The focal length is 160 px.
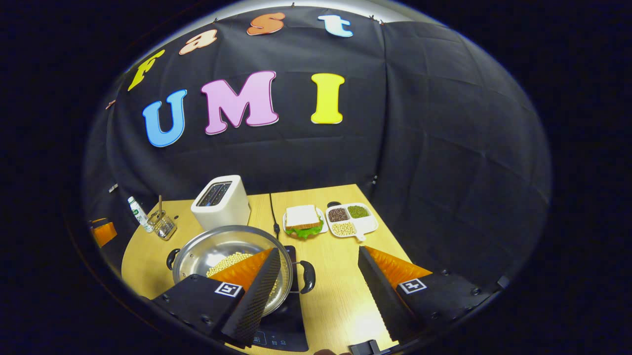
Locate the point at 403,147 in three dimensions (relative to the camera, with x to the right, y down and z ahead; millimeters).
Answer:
(480, -212, 766)

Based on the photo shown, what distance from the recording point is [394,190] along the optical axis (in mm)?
884

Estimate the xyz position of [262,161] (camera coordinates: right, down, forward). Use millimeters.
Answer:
(-271, -111, 757)

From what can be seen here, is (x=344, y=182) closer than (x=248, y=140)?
No

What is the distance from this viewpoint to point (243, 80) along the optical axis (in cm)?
52.3

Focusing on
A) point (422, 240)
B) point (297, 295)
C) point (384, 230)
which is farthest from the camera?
point (422, 240)

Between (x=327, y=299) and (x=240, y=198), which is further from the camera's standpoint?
(x=240, y=198)

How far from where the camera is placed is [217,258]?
0.281 m

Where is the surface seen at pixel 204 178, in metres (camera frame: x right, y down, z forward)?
(-0.589, -0.019, 0.685)

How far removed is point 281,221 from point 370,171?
0.694m

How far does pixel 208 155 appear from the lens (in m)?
0.641

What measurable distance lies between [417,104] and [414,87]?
0.114m

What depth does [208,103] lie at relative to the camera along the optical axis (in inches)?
20.41

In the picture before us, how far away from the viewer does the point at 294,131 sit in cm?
73.6

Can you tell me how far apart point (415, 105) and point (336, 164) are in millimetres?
595

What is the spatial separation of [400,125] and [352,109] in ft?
0.939

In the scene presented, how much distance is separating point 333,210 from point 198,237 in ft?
1.479

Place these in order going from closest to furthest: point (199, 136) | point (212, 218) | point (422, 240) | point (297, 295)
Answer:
1. point (297, 295)
2. point (212, 218)
3. point (199, 136)
4. point (422, 240)

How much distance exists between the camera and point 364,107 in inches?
30.12

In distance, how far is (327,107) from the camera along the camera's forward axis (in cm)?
71.9

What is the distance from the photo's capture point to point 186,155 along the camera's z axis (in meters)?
0.591

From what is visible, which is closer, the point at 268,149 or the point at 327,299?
the point at 327,299

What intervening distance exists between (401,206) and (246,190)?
0.901 metres
